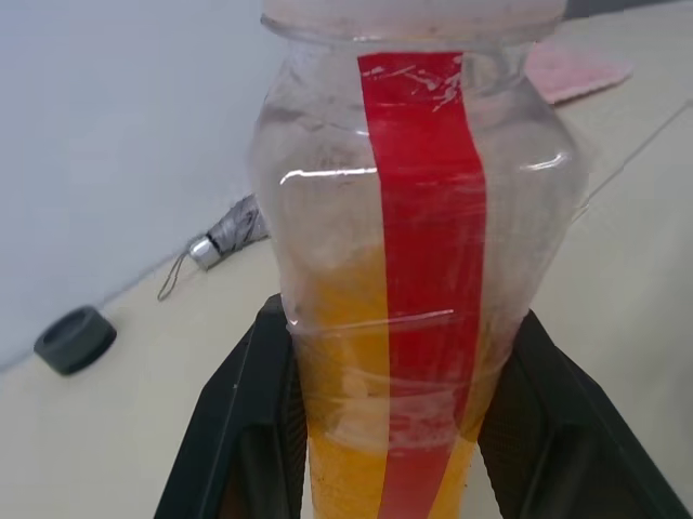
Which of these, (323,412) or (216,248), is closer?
(323,412)

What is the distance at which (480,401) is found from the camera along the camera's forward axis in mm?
68

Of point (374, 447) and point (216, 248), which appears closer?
point (374, 447)

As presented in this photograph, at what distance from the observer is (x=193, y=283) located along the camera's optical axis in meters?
0.466

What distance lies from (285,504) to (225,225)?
431 mm

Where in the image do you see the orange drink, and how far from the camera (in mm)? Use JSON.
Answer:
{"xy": [357, 443], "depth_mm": 71}

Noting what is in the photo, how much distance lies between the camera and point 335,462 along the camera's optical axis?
0.248 feet

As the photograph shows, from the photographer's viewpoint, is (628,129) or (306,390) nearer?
(306,390)

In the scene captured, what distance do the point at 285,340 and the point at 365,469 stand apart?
0.091 feet

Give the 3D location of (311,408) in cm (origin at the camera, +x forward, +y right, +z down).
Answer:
(7.2, -0.6, 2.5)

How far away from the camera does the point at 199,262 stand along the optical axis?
1.523ft

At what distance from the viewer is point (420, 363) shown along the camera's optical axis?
6.3cm

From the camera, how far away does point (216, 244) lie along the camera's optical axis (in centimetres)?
46.5

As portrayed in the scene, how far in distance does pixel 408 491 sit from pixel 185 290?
426 millimetres

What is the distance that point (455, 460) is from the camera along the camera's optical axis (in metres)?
0.074

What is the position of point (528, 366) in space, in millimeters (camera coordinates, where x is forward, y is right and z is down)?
(63, 27, 15)

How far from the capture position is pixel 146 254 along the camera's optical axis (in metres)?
0.526
